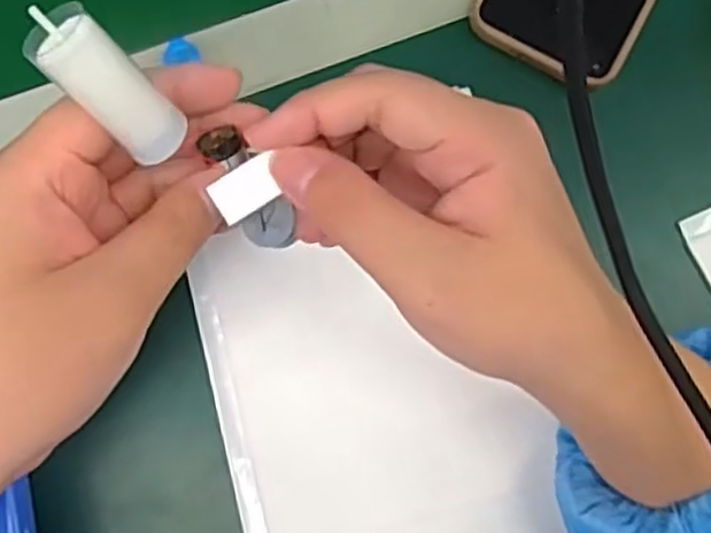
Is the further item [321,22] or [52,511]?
[321,22]

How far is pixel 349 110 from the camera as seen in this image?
24.4cm

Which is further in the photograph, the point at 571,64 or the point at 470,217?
the point at 571,64

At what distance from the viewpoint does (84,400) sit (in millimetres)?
239

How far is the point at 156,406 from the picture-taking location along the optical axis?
1.150ft

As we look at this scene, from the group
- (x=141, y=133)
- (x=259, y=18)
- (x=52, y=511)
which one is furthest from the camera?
(x=259, y=18)

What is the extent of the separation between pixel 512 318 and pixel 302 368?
13.4cm

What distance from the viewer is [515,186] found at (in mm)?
244

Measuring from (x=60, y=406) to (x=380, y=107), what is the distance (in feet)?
0.427

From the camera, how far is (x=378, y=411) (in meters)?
0.364

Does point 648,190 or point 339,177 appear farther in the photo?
point 648,190

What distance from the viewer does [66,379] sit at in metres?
0.230

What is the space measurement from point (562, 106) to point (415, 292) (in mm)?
184

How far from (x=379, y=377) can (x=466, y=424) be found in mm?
42

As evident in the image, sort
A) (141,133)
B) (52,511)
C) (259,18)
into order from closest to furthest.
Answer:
(141,133) < (52,511) < (259,18)

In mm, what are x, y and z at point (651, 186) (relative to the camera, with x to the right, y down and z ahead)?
(140, -40, 389)

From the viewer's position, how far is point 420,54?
39.4 centimetres

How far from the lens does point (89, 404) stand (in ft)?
0.793

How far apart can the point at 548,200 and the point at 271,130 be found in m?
0.089

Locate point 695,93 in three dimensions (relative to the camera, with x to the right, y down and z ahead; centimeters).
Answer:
(16.4, -8.5, 39.0)

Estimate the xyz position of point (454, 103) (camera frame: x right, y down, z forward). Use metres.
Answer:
(0.030, -0.050, 0.242)

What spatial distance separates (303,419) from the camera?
14.05 inches

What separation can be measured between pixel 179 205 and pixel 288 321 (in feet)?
0.378
